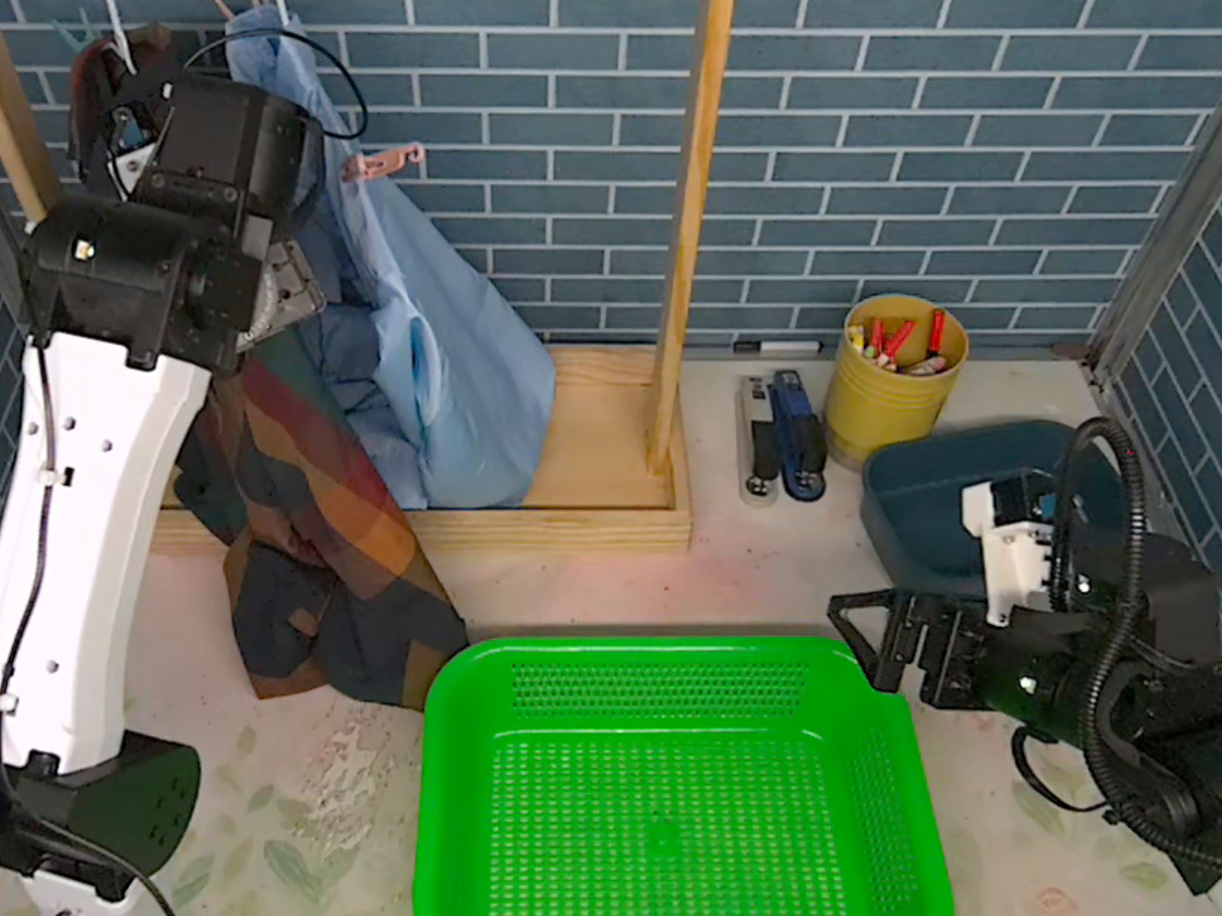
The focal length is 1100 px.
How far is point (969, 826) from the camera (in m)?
0.900
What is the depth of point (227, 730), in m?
0.954
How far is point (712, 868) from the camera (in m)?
0.873
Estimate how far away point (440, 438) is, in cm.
88.6
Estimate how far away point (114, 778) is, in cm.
46.9
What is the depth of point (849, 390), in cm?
105.3
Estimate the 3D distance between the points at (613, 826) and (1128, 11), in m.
0.827
